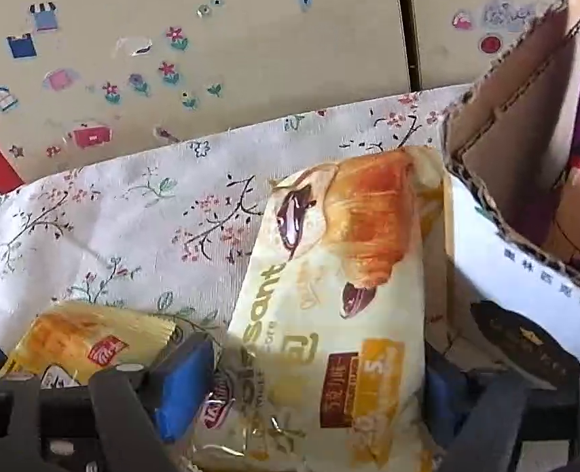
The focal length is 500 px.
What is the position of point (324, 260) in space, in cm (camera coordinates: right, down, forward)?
(0.9, 0.6, 12.9)

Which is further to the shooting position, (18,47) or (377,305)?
(18,47)

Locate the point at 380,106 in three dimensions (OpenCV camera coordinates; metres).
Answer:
(0.047, -0.068, 0.255)

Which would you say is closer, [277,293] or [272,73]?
[277,293]

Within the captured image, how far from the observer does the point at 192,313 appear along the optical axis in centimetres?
20.1

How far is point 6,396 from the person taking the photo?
7.8 cm

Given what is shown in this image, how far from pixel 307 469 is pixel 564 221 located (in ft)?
0.288

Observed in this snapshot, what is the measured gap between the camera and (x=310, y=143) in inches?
9.90

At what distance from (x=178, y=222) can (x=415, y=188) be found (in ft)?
0.450

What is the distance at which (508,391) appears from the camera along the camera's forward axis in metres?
0.083

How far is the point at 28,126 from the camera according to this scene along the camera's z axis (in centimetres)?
28.4

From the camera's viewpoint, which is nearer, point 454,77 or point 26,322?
point 26,322

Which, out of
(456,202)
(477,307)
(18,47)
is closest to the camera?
(456,202)

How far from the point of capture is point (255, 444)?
117mm

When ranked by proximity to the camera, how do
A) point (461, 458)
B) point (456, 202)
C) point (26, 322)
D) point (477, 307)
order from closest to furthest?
point (461, 458) < point (456, 202) < point (477, 307) < point (26, 322)

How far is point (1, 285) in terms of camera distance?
0.239 metres

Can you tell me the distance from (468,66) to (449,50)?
1.6cm

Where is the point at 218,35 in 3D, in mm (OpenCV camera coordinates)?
(-37, -100, 239)

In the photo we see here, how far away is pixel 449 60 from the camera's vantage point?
0.811ft

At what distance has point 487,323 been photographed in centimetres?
13.9

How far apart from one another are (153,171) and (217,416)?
0.176 meters

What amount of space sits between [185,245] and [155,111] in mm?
95

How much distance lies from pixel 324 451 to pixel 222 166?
7.00 inches
